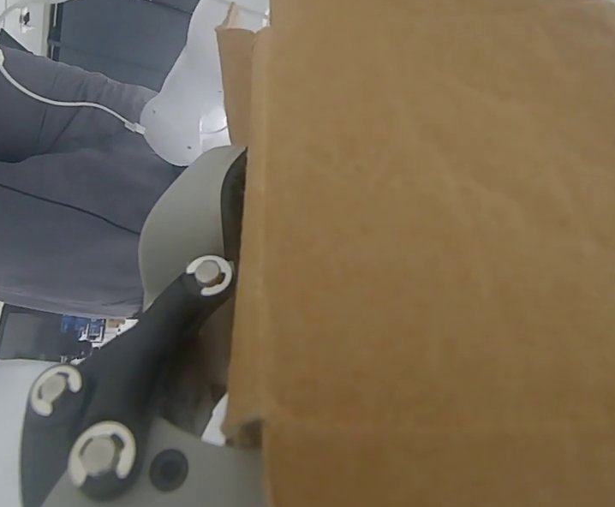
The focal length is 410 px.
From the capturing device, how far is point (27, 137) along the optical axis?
0.573 m

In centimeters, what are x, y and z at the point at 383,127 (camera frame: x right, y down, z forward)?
(1.5, -2.5, 8.1)

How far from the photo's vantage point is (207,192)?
0.321 ft

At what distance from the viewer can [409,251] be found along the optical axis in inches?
2.88

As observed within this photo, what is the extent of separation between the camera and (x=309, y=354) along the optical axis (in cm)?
6.5

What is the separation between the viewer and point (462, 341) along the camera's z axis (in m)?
0.068

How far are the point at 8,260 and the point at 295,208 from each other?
0.645 meters

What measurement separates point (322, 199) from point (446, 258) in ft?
0.076

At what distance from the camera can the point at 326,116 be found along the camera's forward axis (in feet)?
0.266

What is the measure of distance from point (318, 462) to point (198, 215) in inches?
2.30

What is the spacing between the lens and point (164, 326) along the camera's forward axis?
77mm

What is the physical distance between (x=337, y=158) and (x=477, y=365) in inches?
1.63

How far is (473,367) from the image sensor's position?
0.220 feet

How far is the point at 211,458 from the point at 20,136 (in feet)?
2.290

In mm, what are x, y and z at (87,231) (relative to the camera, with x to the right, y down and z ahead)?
(-326, -29, 580)

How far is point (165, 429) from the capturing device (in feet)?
0.216

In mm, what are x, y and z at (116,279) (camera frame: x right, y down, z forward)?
(-302, 44, 637)

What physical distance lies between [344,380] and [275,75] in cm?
6.1
